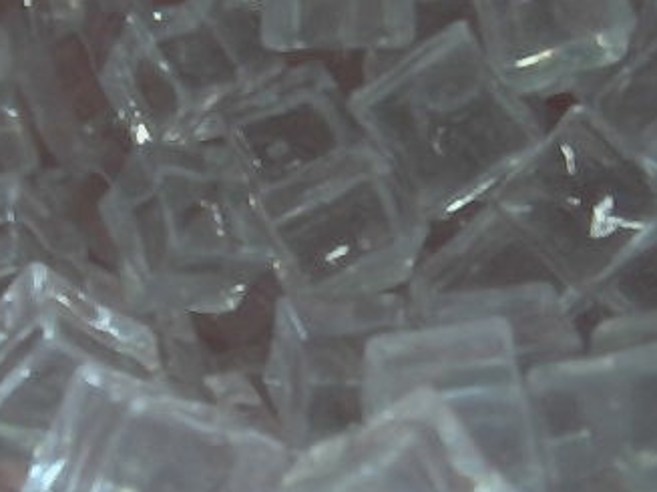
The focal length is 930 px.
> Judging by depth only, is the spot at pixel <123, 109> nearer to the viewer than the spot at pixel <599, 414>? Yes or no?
No.
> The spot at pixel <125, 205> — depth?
About 162mm from the camera.
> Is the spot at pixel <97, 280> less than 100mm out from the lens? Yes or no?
No.
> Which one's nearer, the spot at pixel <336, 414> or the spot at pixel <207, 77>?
The nearer one is the spot at pixel <336, 414>.
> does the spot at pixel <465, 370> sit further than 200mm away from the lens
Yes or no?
No.
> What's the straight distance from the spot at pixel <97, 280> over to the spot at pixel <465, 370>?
approx 68mm
